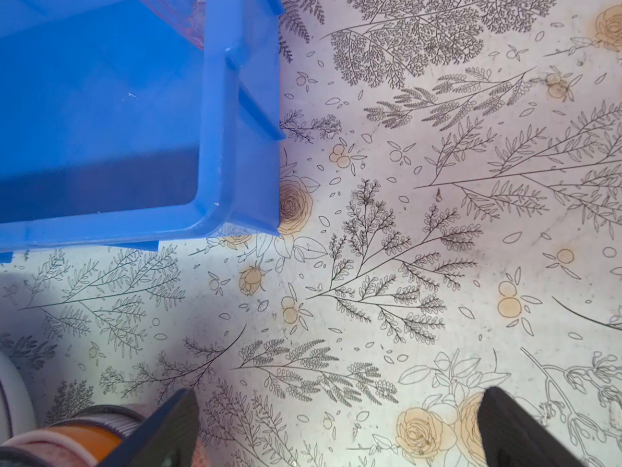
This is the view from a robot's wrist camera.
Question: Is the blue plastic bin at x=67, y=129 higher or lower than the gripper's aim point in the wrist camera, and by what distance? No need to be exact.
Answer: Up: 3 centimeters

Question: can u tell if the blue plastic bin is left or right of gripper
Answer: Left

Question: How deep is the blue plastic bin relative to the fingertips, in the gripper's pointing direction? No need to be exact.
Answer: 24 centimeters

